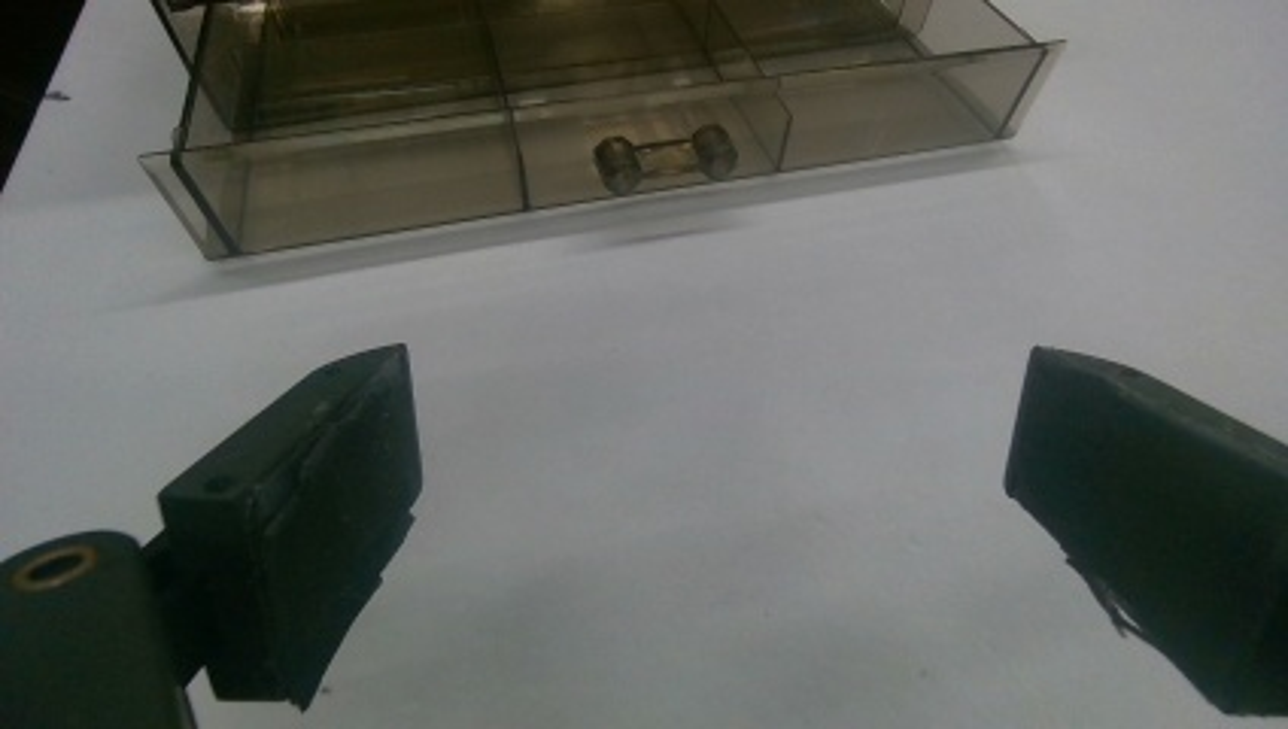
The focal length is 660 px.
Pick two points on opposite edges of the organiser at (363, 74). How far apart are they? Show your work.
Physical size ~ 22.3 cm
Edges: (177, 129), (1016, 129)
Apparent size = 1016 - 177 = 839 px
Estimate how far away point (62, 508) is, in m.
0.128
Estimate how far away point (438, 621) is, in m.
0.117
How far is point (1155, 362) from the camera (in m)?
0.156
